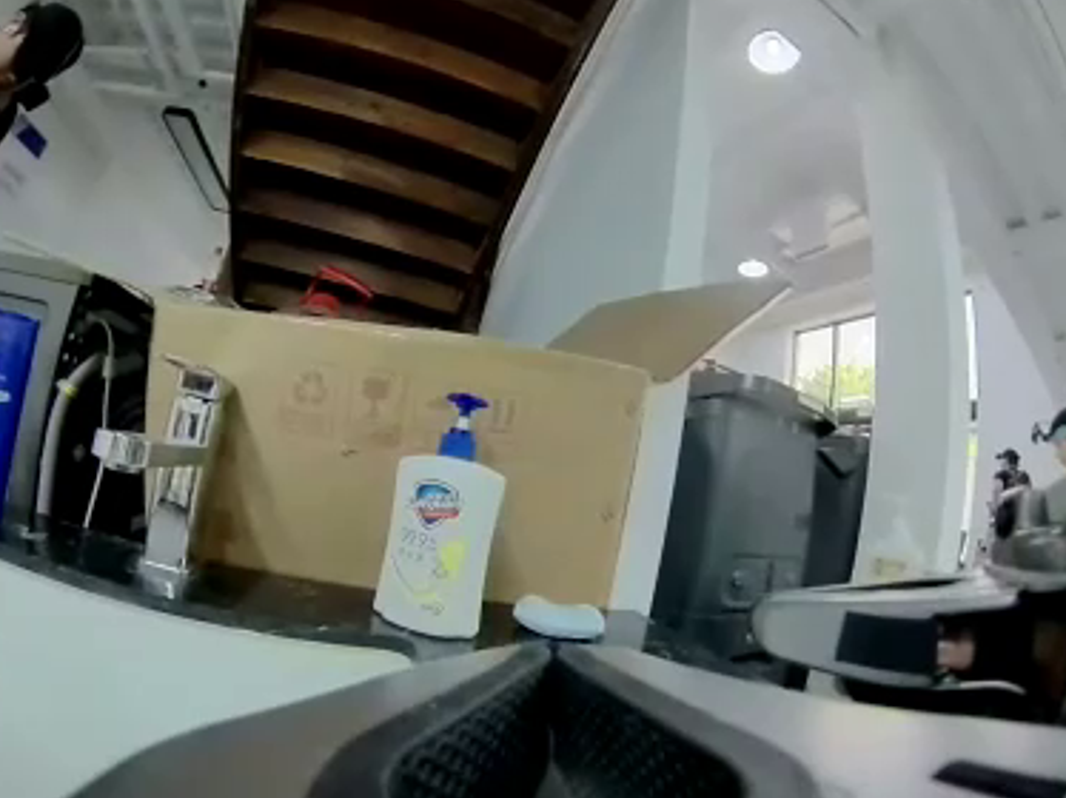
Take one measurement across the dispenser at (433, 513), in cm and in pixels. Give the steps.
Real size ≈ 8.6 cm
Endpoints: (393, 506), (494, 524)
Size in the image = √((494 − 393)² + (524 − 506)²) = 103 px
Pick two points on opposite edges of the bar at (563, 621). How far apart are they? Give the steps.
Real size ≈ 8.9 cm
Endpoints: (513, 612), (605, 629)
Size in the image = √((605 − 513)² + (629 − 612)²) = 94 px
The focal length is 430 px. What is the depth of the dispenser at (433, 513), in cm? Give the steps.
Depth = focal length × real size / size in the image = 430 × 8.6 / 103 = 35.9 cm
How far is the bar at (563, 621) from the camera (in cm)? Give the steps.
Depth = focal length × real size / size in the image = 430 × 8.9 / 94 = 40.7 cm
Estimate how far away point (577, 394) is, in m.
0.448
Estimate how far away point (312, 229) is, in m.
1.867
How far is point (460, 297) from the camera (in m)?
2.369
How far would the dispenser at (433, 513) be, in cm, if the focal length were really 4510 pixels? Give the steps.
Depth = focal length × real size / size in the image = 4510 × 8.6 / 103 = 376.6 cm
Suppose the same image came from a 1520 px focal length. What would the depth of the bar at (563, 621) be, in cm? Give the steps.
Depth = focal length × real size / size in the image = 1520 × 8.9 / 94 = 143.9 cm
